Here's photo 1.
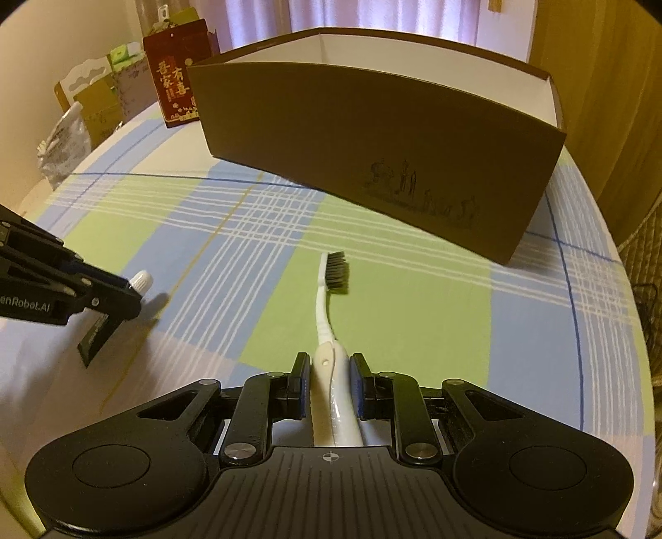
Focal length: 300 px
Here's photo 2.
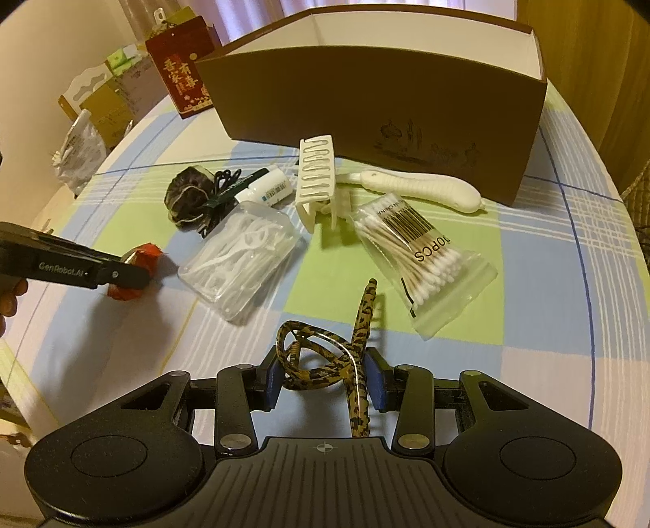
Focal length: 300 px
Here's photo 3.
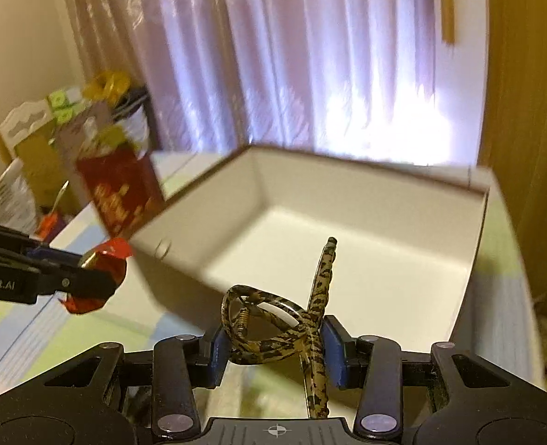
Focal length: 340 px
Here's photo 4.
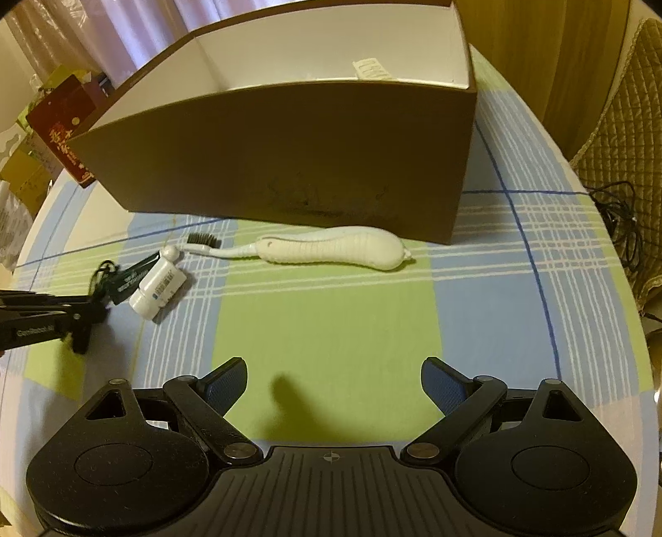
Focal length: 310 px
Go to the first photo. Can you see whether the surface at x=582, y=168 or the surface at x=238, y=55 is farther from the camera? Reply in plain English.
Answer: the surface at x=582, y=168
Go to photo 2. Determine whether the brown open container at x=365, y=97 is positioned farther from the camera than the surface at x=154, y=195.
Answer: Nope.
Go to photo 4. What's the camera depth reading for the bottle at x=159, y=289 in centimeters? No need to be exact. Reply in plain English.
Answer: Depth: 21 cm.
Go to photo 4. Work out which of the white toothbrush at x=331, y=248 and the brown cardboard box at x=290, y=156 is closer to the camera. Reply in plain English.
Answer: Closer: the brown cardboard box
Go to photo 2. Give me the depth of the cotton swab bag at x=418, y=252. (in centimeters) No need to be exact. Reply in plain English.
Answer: 18 cm.
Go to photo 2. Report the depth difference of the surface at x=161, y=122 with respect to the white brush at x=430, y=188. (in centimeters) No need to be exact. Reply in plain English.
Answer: The gap is 24 cm.
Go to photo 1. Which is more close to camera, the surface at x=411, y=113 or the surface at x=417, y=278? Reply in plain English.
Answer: That's the surface at x=411, y=113.
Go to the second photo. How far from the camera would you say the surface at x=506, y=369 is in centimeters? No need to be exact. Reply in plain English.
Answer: Around 16 cm.
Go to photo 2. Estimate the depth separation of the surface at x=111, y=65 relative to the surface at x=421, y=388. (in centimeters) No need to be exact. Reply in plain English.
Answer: 85 cm farther.
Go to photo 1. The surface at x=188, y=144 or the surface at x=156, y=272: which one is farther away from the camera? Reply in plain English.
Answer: That would be the surface at x=188, y=144.
